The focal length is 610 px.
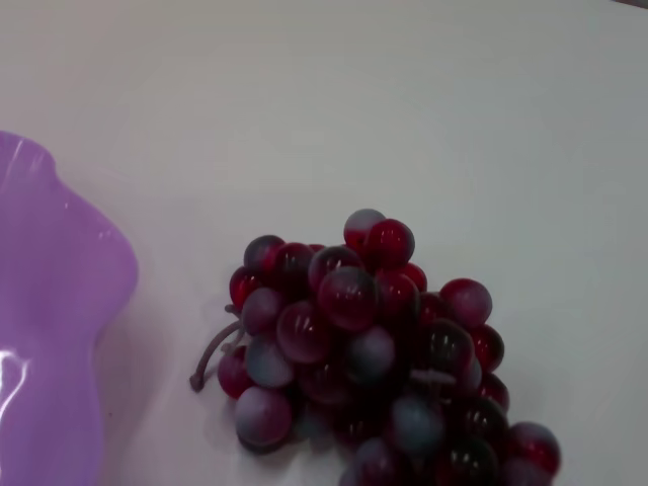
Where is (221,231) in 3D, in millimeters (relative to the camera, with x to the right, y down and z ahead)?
(-53, -6, 297)

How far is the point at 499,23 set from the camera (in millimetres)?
422

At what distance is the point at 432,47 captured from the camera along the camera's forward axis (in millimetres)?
405

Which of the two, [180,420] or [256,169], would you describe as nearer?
[180,420]

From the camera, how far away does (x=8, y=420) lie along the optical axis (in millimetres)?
224

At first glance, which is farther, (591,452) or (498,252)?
(498,252)

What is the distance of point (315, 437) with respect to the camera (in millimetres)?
226

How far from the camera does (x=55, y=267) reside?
24.0 centimetres

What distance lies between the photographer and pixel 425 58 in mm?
397

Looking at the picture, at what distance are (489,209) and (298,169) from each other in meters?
0.102

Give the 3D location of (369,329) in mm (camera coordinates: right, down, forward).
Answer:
(12, 27, 195)

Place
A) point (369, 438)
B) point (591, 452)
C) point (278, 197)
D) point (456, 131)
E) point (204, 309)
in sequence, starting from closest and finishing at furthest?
point (369, 438)
point (591, 452)
point (204, 309)
point (278, 197)
point (456, 131)

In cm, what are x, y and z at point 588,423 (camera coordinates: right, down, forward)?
(10.0, 6.9, 24.0)

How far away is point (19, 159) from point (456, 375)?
0.190m

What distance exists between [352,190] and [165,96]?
0.131 m

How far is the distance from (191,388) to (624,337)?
183 millimetres

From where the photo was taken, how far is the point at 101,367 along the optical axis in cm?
24.8

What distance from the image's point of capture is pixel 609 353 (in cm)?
26.1

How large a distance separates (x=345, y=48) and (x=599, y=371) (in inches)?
9.98

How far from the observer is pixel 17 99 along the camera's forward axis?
13.97 inches

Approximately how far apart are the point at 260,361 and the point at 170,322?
0.242 feet

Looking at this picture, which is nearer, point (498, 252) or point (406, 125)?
point (498, 252)

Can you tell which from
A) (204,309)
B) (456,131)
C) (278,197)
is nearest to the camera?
(204,309)
